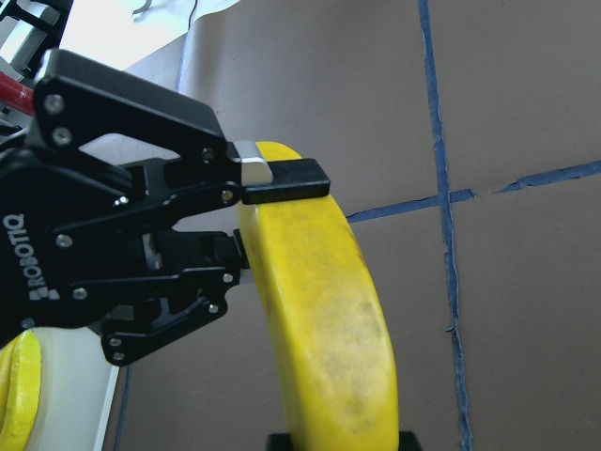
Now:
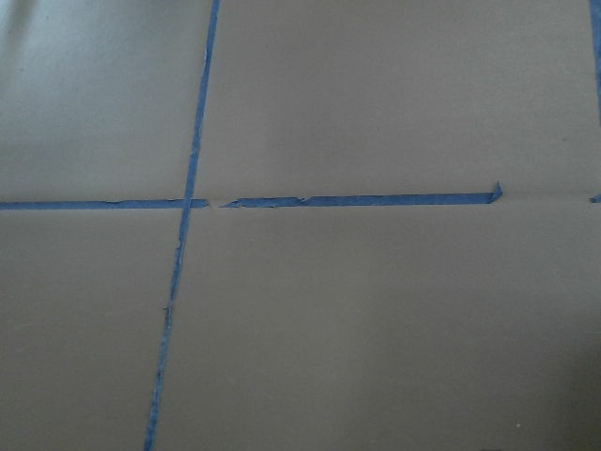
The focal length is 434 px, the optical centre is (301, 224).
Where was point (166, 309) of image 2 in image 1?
[450, 331]
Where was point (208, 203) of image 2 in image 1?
[471, 193]
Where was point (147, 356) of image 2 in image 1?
[439, 396]
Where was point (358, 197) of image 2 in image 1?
out of view
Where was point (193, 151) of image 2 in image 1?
[436, 139]
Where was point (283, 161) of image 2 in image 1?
[573, 118]
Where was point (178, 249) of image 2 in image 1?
[447, 254]
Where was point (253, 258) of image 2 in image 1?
[568, 247]
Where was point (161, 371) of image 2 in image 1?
[464, 415]
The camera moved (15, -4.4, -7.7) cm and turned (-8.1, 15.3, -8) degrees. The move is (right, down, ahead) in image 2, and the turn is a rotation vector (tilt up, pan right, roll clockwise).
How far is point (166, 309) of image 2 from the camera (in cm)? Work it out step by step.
In image 1: (450, 331)
Lens distortion: small
Corrected for the turn = (450, 331) rotated by (8.1, -15.3, 8) degrees = (316, 274)
Parallax in x = 316 - 166 = 150 px
Pixels from centre = 316 - 301 = 15 px
Depth = (focal length * move right - pixels from centre * move ahead) / parallax = (434 * 15 - 15 * (-7.7)) / 150 = (6510 - (-115.5)) / 150 = 6625.5 / 150 = 44.2 cm
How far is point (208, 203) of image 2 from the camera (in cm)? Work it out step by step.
In image 1: (471, 193)
Lens distortion: small
Corrected for the turn = (471, 193) rotated by (8.1, -15.3, 8) degrees = (356, 149)
Parallax in x = 356 - 208 = 148 px
Pixels from centre = 356 - 301 = 55 px
Depth = (focal length * move right - pixels from centre * move ahead) / parallax = (434 * 15 - 55 * (-7.7)) / 148 = (6510 - (-423.5)) / 148 = 6933.5 / 148 = 46.8 cm
